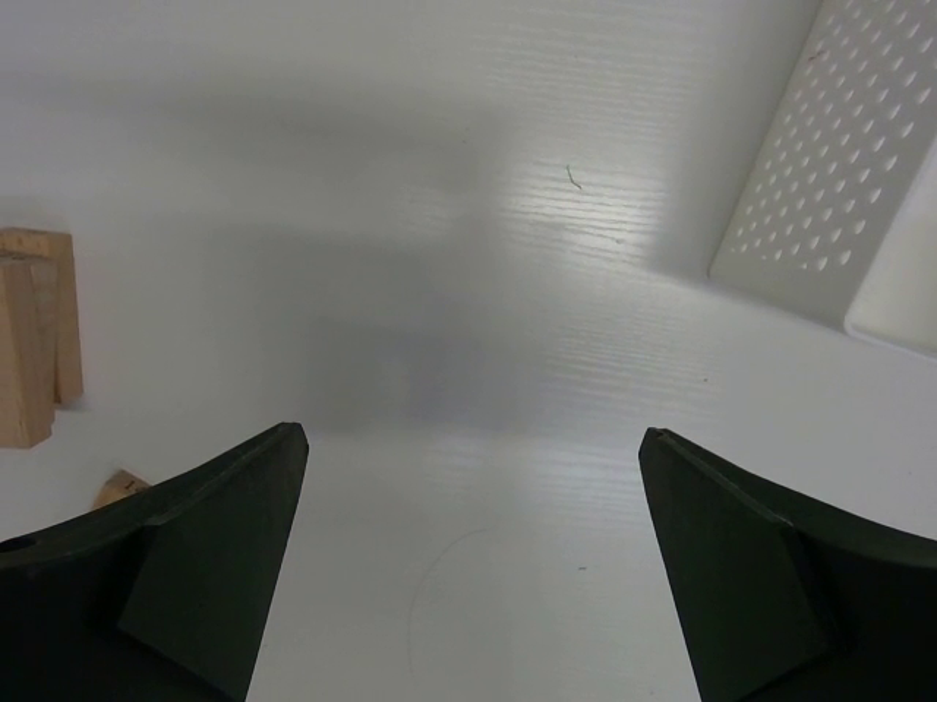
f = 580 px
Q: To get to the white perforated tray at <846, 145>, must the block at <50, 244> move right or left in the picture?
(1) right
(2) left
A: 1
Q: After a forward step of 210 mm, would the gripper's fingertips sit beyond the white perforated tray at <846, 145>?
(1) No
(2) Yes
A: 2
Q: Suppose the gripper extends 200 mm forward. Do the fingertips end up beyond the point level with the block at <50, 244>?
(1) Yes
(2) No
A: 1
